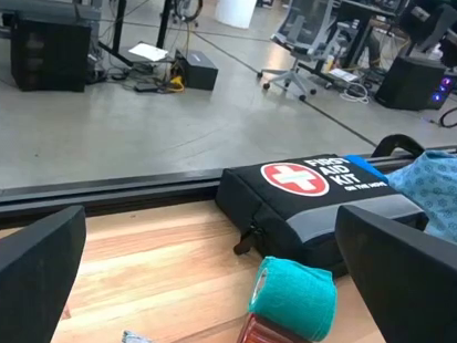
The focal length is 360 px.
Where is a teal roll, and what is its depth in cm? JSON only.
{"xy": [294, 295], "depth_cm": 25.1}
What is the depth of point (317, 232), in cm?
28.9
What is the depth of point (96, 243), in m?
0.308
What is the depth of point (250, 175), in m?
0.353
